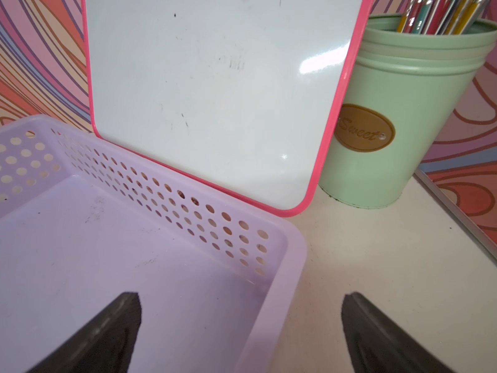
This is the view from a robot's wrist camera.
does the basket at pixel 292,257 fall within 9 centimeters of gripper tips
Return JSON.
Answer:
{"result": true}
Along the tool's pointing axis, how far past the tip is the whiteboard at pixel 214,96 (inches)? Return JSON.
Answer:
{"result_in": 5.2}
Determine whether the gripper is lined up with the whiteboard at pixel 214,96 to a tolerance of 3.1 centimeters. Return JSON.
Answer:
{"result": false}
